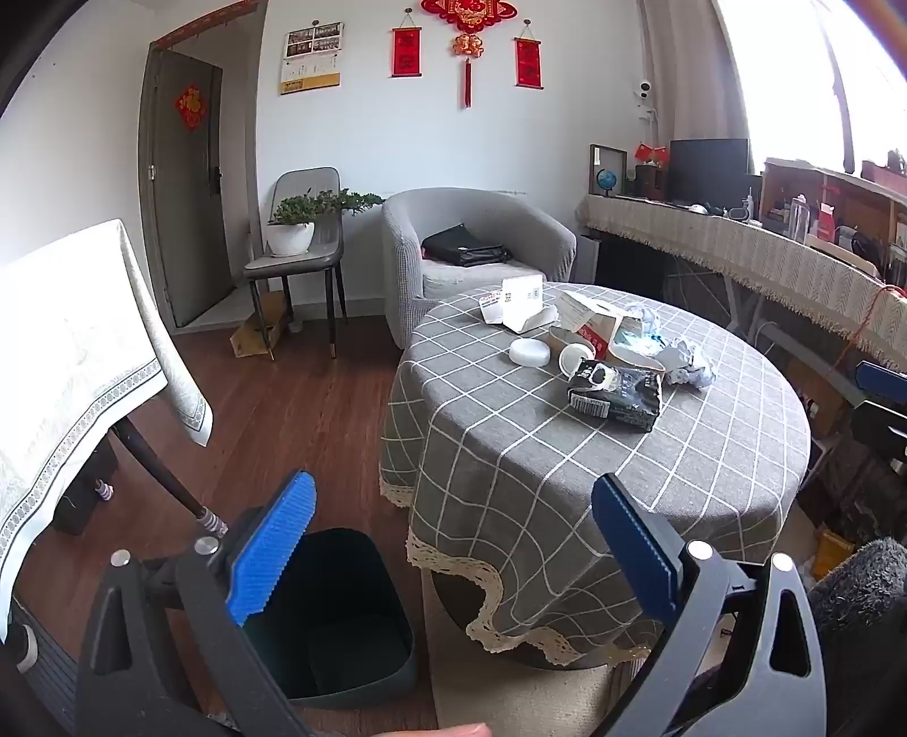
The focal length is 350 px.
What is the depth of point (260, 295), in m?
1.690
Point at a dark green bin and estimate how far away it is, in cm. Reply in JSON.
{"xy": [340, 613], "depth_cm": 50.7}
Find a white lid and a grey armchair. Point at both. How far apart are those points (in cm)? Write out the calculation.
White lid: pixel (529, 353), depth ~ 31.5 cm
Grey armchair: pixel (535, 236), depth ~ 129.9 cm
Difference across the image ~ 60.5 cm
Depth difference = 129.9 - 31.5 = 98.4 cm
Straight-line distance = sqrt(difference across the image**2 + depth difference**2) = sqrt(60.5**2 + 98.4**2) = 115.5 cm
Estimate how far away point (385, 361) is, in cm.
139.8
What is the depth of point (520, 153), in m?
1.497
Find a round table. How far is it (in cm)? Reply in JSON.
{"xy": [709, 454], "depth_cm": 20.3}
